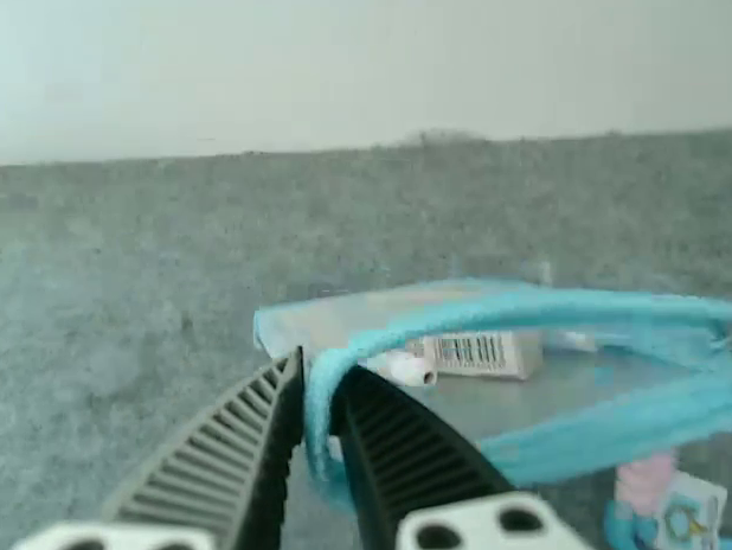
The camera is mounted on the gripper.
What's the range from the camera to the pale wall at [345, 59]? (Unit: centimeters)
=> 41.7 centimeters
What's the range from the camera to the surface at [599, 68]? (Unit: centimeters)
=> 42.1 centimeters
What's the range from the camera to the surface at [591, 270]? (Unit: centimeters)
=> 30.0 centimeters
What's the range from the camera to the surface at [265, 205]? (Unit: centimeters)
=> 35.7 centimeters
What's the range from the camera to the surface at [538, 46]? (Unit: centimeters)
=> 41.7 centimeters
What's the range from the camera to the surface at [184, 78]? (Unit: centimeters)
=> 41.1 centimeters
